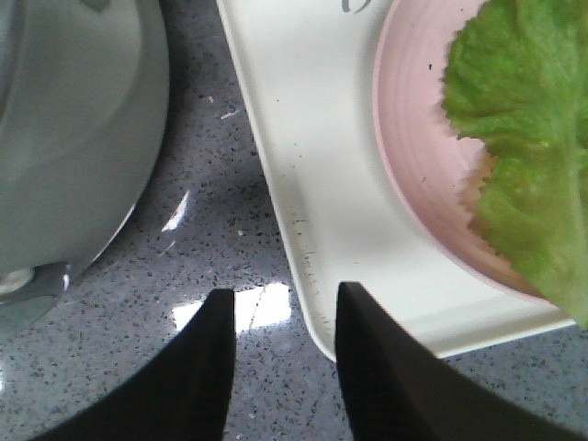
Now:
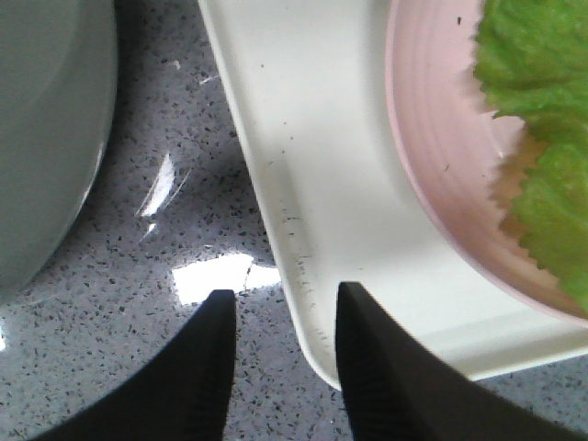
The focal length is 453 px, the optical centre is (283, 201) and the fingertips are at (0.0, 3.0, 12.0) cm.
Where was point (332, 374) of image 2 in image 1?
[332, 352]
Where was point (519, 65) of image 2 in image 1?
[477, 99]
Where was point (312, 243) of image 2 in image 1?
[316, 241]
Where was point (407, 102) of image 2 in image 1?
[390, 127]
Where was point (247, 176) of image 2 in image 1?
[264, 186]
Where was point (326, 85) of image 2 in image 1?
[328, 116]
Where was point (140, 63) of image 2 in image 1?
[181, 98]
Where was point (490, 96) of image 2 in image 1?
[453, 121]
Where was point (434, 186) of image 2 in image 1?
[414, 193]
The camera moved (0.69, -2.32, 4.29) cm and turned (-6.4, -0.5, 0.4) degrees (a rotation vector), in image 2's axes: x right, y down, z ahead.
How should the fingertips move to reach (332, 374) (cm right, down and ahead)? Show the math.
In image 1: (332, 352)
Lens distortion: small
Without the rotation = (332, 352) rotated by (6.4, 0.5, -0.4) degrees = (335, 297)
Disparity in y = 297 - 374 = -77 px
Pixels from centre = 297 - 201 = 96 px
Depth = (focal length × move down - pixels from centre × move ahead) / disparity = (453 × (-2.32) - 96 × 4.29) / (-77) = (-1050.96 - 411.84) / (-77) = -1462.8 / (-77) = 19.0 cm
Right of the camera = (x - centre x) × depth / focal length = (332 - 283) × 19.0 / 453 = 2.1 cm
Down from the camera = (y - centre y) × depth / focal length = (374 - 201) × 19.0 / 453 = 7.3 cm
Offset = (right, down, depth) - fingertips = (2.1, 7.3, 19.0) - (0.0, 3.0, 12.0) = (2.1, 4.3, 7.0) cm
If I closed now, would that point be between the fingertips? no
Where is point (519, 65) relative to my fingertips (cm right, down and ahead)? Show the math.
In image 1: (477, 99)
Lens distortion: small
Without the rotation = (477, 99) rotated by (6.4, 0.5, -0.4) degrees = (487, 42)
Disparity in x = 487 - 519 = -32 px
Pixels from centre = 487 - 283 = 204 px
Depth = (focal length × move right - pixels from centre × move ahead) / disparity = (453 × 0.69 - 204 × 4.29) / (-32) = (312.57 - 875.16) / (-32) = -562.59 / (-32) = 17.6 cm
Right of the camera = (x - centre x) × depth / focal length = (519 - 283) × 17.6 / 453 = 9.2 cm
Down from the camera = (y - centre y) × depth / focal length = (65 - 201) × 17.6 / 453 = -5.3 cm
Offset = (right, down, depth) - fingertips = (9.2, -5.3, 17.6) - (0.0, 3.0, 12.0) = (9.2, -8.3, 5.6) cm
If I closed now, would that point be between the fingertips? no
